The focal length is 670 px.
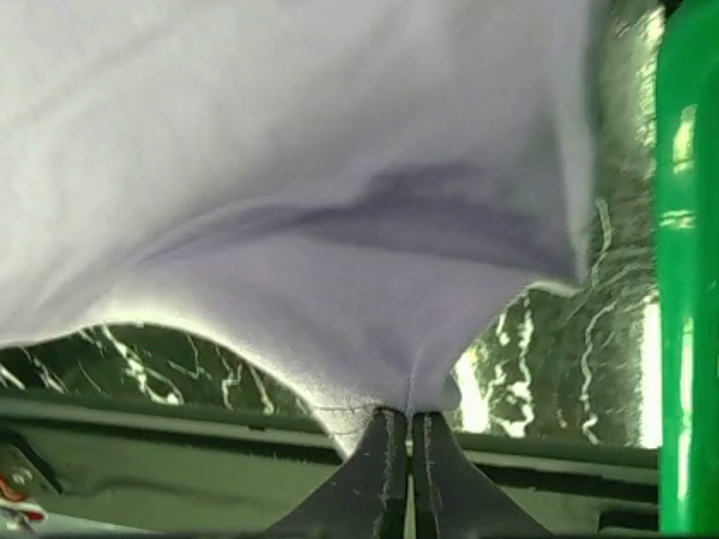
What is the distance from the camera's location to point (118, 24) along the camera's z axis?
259 millimetres

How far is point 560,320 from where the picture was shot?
269 millimetres

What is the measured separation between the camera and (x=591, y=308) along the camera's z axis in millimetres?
260

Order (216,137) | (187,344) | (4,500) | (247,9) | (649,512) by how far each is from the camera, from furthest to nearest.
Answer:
(4,500) → (187,344) → (649,512) → (216,137) → (247,9)

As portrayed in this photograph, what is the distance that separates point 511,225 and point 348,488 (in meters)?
0.155

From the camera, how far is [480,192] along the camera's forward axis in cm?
23.2

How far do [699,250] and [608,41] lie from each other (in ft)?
0.242

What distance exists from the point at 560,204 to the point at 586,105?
1.41 inches

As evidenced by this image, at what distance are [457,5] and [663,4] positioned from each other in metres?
0.059

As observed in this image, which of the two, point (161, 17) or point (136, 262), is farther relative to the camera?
point (136, 262)

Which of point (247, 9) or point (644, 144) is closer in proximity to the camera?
point (644, 144)

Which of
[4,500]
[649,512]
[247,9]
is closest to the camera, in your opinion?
[247,9]

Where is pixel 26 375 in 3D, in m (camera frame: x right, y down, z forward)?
(-0.215, 0.070, 0.448)

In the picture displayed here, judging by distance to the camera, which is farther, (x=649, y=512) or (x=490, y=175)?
(x=649, y=512)

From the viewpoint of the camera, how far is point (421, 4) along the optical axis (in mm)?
210

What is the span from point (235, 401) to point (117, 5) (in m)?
0.214

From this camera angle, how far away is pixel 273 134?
260 mm

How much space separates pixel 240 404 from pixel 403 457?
0.294 meters

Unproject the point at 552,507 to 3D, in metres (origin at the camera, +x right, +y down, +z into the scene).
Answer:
(0.104, 0.129, 0.346)

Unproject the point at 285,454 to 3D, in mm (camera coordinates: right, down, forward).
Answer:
(-45, 113, 405)

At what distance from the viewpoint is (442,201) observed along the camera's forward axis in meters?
0.237

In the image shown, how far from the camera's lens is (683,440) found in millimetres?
201

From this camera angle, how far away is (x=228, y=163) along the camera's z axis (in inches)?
10.83
